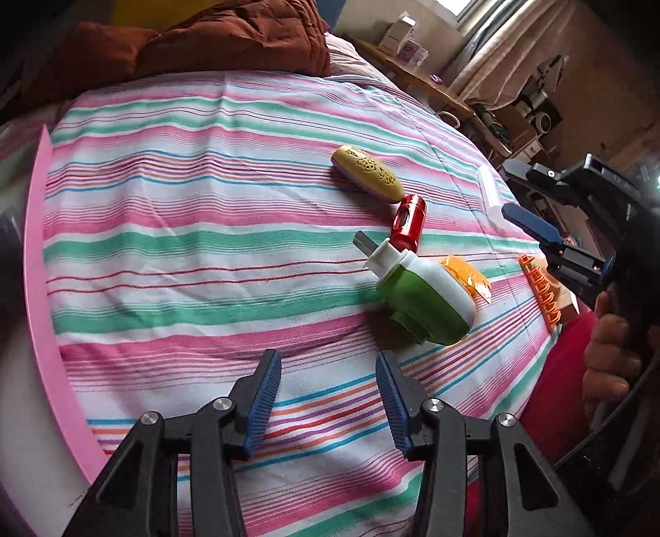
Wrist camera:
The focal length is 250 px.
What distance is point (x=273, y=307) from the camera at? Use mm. Depth: 136 mm.
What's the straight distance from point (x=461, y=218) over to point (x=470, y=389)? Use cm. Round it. It comes to 21 cm.
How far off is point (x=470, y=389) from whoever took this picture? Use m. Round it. I'd say 0.17 m.
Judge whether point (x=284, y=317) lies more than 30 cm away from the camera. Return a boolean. False
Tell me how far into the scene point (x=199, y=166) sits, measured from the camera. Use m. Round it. 0.15 m or so.
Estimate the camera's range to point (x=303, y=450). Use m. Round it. 0.10 m.
